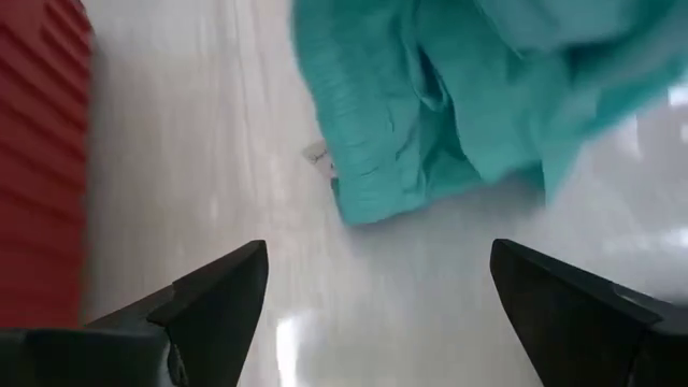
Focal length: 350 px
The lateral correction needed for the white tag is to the left.
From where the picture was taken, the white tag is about 339mm away.
